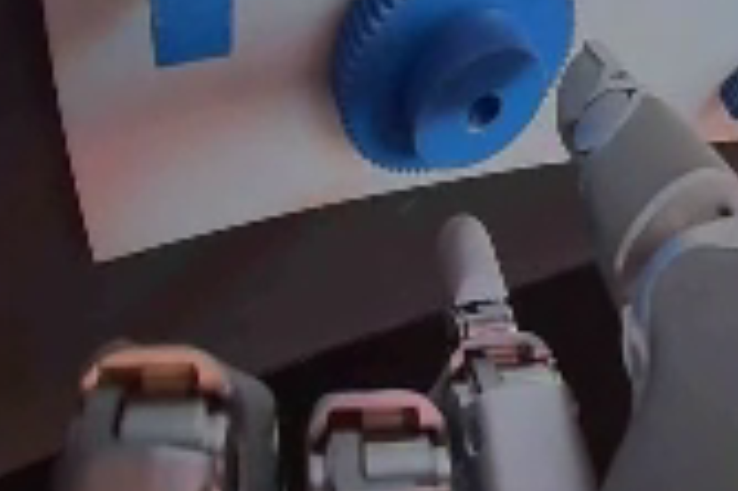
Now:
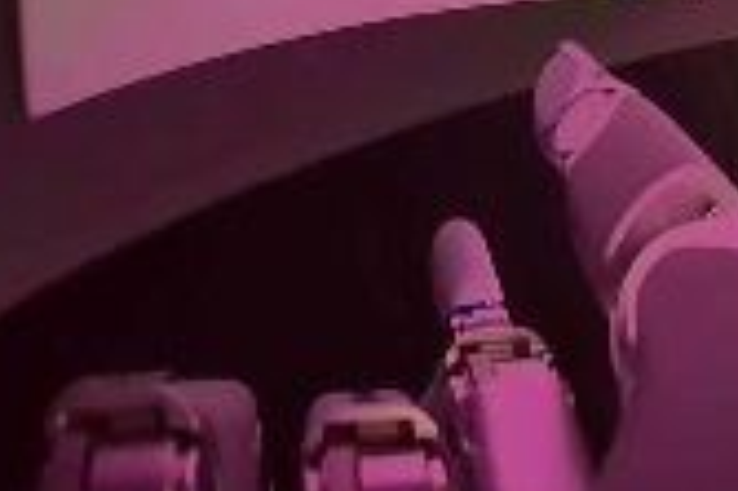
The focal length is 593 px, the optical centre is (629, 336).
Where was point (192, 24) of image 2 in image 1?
[259, 176]
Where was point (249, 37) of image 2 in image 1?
[330, 192]
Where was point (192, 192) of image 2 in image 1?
[286, 346]
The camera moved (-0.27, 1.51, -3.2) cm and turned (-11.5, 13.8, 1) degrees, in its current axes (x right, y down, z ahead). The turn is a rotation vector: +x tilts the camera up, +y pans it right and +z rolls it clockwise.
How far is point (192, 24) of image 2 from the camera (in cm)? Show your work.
Same point in image 1: (259, 176)
Lens distortion: too large to triangulate
Estimated depth ≈ 13.0 cm
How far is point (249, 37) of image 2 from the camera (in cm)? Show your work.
Same point in image 1: (330, 192)
Lens distortion: too large to triangulate
Estimated depth ≈ 15.5 cm
